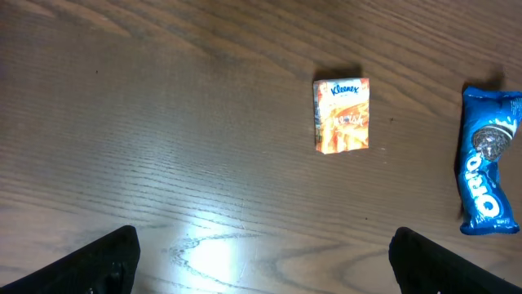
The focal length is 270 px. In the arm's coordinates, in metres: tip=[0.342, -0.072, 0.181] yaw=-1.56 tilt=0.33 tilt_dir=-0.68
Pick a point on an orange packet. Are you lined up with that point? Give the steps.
Orange packet: at (341, 95)
Spot straight below the gripper: (222, 144)
Error right in the picture: about 0.116 m
Error up in the picture: about 0.052 m
Picture right, in the arm's axes = (cos(yaw), sin(yaw)) = (cos(-1.56), sin(-1.56)) = (0.011, -1.000)
Picture up, in the arm's axes = (-sin(yaw), cos(yaw)) = (1.000, 0.011)
Move = error right * picture right + error up * picture up = 0.116 * (0.011, -1.000) + 0.052 * (1.000, 0.011) = (0.053, -0.115) m
Goal = tip + move = (0.342, -0.072) + (0.053, -0.115) = (0.395, -0.187) m
Length of the move = sqrt(0.053^2 + (-0.115)^2) = 0.127 m
Lined up (within 0.02 m)? 0.127 >= 0.02, so no
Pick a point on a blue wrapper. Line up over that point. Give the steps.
Blue wrapper: at (492, 107)
Spot straight below the gripper: (222, 144)
Error right in the picture: about 0.313 m
Error up in the picture: about 0.040 m
Picture right, in the arm's axes = (cos(yaw), sin(yaw)) = (cos(-1.56), sin(-1.56)) = (0.011, -1.000)
Picture up, in the arm's axes = (-sin(yaw), cos(yaw)) = (1.000, 0.011)
Move = error right * picture right + error up * picture up = 0.313 * (0.011, -1.000) + 0.040 * (1.000, 0.011) = (0.043, -0.313) m
Goal = tip + move = (0.342, -0.072) + (0.043, -0.313) = (0.385, -0.385) m
Length of the move = sqrt(0.043^2 + (-0.313)^2) = 0.316 m
Lined up before the move (within 0.02 m)? 0.316 >= 0.02, so no
